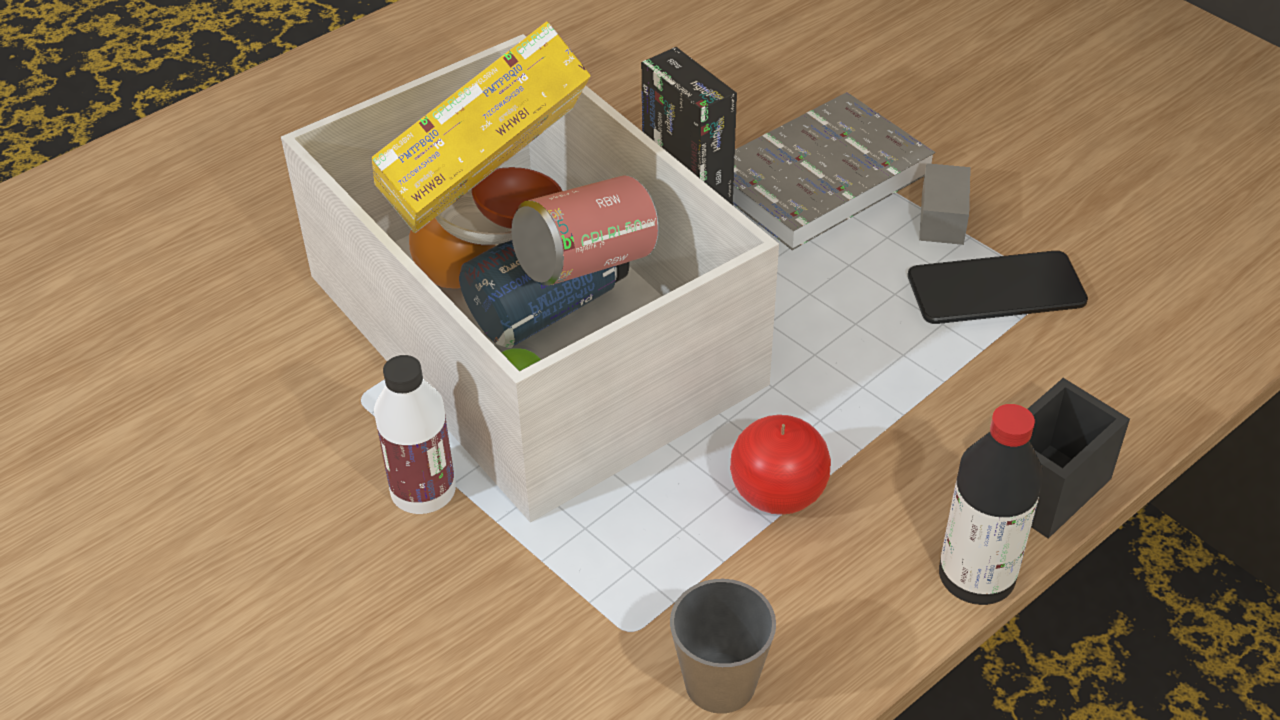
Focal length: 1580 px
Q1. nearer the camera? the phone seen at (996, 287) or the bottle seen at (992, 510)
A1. bottle

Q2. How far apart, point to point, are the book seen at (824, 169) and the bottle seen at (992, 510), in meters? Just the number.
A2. 0.53

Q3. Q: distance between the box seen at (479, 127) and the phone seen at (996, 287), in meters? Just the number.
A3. 0.53

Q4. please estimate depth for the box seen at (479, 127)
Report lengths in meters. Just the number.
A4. 1.28

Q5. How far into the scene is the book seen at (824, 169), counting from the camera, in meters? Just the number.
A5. 1.60

